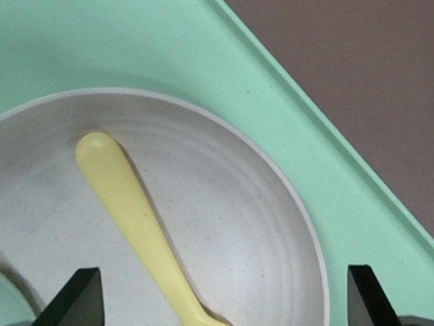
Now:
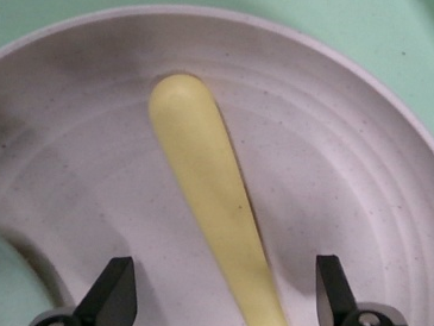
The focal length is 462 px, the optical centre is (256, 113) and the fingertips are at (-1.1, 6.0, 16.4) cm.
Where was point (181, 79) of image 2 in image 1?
[94, 135]
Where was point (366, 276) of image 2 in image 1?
[248, 250]
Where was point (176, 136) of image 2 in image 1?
[97, 174]
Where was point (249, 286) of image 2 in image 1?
[163, 270]
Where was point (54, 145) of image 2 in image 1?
[15, 195]
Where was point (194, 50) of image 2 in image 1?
[100, 114]
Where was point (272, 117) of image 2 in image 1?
[162, 150]
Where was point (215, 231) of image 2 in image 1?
[135, 236]
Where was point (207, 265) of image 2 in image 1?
[133, 261]
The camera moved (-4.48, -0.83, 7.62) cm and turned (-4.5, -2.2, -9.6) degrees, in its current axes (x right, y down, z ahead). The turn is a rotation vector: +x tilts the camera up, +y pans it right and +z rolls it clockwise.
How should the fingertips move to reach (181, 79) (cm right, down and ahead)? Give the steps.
Same point in image 1: (94, 135)
Lens distortion: small
With the camera's turn undone = (94, 135) rotated by (4.5, 2.2, 9.6) degrees = (115, 73)
Parallax in x = 115 - 181 = -66 px
Pixels from centre = 115 - 256 = -141 px
Depth = (focal length * move right - pixels from centre * move ahead) / parallax = (462 * (-4.48) - (-141) * 7.62) / (-66) = (-2069.76 - (-1074.42)) / (-66) = -995.34 / (-66) = 15.1 cm
Right of the camera = (x - centre x) * depth / focal length = (181 - 256) * 15.1 / 462 = -2.5 cm
Down from the camera = (y - centre y) * depth / focal length = (79 - 113) * 15.1 / 462 = -1.1 cm
From the fingertips = (right, down, depth) - fingertips = (-2.5, -1.1, 15.1) - (-1.1, 6.0, 16.4) = (-1.4, -7.1, -1.3) cm
Is that point where the fingertips would close? no
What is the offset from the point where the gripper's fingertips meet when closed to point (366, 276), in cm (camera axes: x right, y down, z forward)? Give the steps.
Same point in image 1: (248, 250)
Lens distortion: small
With the camera's turn undone = (248, 250) rotated by (4.5, 2.2, 9.6) degrees = (246, 210)
Parallax in x = 246 - 366 = -120 px
Pixels from centre = 246 - 256 = -10 px
Depth = (focal length * move right - pixels from centre * move ahead) / parallax = (462 * (-4.48) - (-10) * 7.62) / (-120) = (-2069.76 - (-76.2)) / (-120) = -1993.56 / (-120) = 16.6 cm
Right of the camera = (x - centre x) * depth / focal length = (366 - 256) * 16.6 / 462 = 4.0 cm
Down from the camera = (y - centre y) * depth / focal length = (276 - 113) * 16.6 / 462 = 5.9 cm
From the fingertips = (right, down, depth) - fingertips = (4.0, 5.9, 16.6) - (-1.1, 6.0, 16.4) = (5.1, -0.1, 0.2) cm
Is that point where the fingertips would close? no
